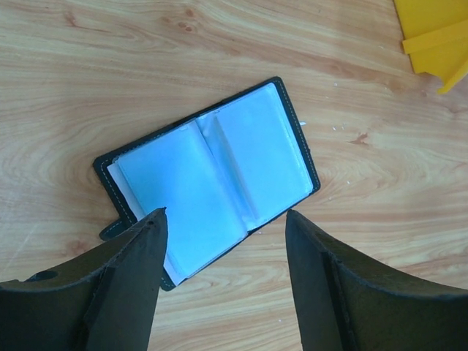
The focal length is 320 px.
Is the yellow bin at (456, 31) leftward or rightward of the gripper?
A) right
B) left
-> A)
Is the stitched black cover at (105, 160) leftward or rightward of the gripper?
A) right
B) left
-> B)
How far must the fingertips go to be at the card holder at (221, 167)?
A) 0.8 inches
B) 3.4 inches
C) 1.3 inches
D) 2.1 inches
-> B)
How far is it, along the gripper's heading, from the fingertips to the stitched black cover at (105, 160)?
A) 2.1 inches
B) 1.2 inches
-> A)
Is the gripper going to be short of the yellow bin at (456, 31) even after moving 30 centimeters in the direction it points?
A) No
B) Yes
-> A)
